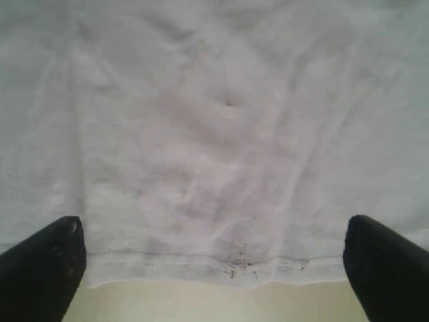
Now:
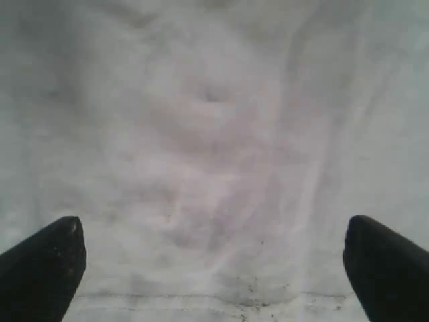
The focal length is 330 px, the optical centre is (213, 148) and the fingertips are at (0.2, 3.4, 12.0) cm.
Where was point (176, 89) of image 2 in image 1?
[202, 93]
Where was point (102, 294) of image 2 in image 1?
[124, 252]
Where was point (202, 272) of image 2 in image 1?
[204, 237]
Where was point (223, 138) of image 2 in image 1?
[233, 135]
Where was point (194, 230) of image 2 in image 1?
[202, 205]
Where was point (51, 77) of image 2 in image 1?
[102, 76]
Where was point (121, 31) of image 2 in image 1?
[163, 43]
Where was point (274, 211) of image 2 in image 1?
[264, 194]
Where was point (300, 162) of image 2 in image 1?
[290, 157]
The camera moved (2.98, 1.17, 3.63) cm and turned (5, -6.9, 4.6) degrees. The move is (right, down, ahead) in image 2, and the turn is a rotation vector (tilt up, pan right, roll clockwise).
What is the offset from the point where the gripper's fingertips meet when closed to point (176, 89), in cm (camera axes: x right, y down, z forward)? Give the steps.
Match in image 1: (202, 93)
Lens distortion: small
Corrected for the turn = (202, 93) rotated by (-5, 6.9, -4.6) degrees = (239, 122)
Disparity in x = 239 - 176 = 63 px
Pixels from centre = 239 - 213 = 26 px
Depth = (focal length × move right - pixels from centre × move ahead) / disparity = (330 × 2.98 - 26 × 3.63) / 63 = (983.4 - 94.38) / 63 = 889.02 / 63 = 14.1 cm
Right of the camera = (x - centre x) × depth / focal length = (176 - 213) × 14.1 / 330 = -1.6 cm
Down from the camera = (y - centre y) × depth / focal length = (89 - 148) × 14.1 / 330 = -2.5 cm
From the fingertips = (right, down, depth) - fingertips = (-1.6, -2.5, 14.1) - (0.2, 3.4, 12.0) = (-1.8, -5.9, 2.1) cm
Between the fingers? no
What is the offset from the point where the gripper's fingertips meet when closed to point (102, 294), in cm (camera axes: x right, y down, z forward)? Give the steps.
Match in image 1: (124, 252)
Lens distortion: small
Corrected for the turn = (124, 252) rotated by (-5, 6.9, -4.6) degrees = (173, 287)
Disparity in x = 173 - 102 = 71 px
Pixels from centre = 173 - 213 = -40 px
Depth = (focal length × move right - pixels from centre × move ahead) / disparity = (330 × 2.98 - (-40) × 3.63) / 71 = (983.4 - (-145.2)) / 71 = 1128.6 / 71 = 15.9 cm
Right of the camera = (x - centre x) × depth / focal length = (102 - 213) × 15.9 / 330 = -5.3 cm
Down from the camera = (y - centre y) × depth / focal length = (294 - 148) × 15.9 / 330 = 7.0 cm
From the fingertips = (right, down, depth) - fingertips = (-5.3, 7.0, 15.9) - (0.2, 3.4, 12.0) = (-5.5, 3.6, 3.9) cm
Between the fingers? no
